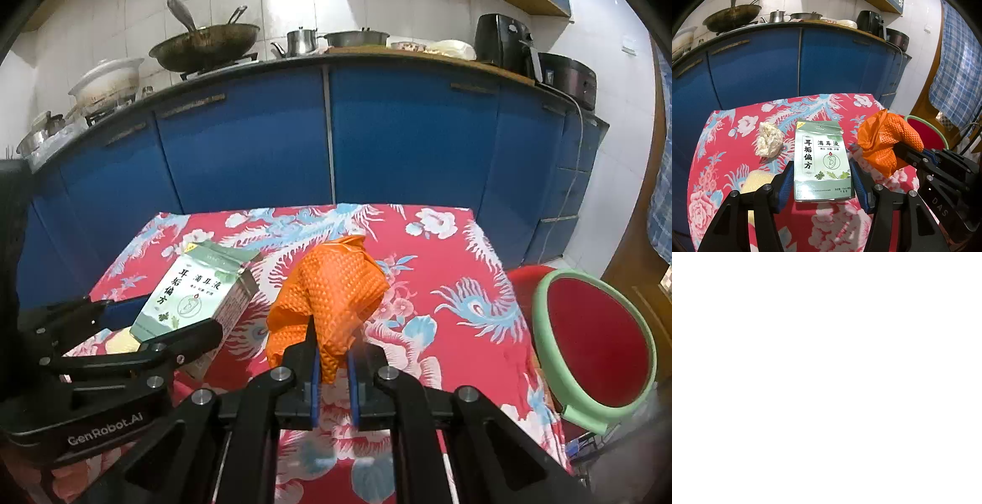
Guess how far the green ear-drop box at [822, 160] is from the lens.
A. 0.115 m
B. 0.233 m

A.

In this photo, does the table at [730, 155] lie less than 0.11 m from the point the shot was taken from?
A. No
B. Yes

A.

Tell me how far into the scene pixel [890, 223] sits, measured from the camera.
A. 0.042 m
B. 0.020 m

A.

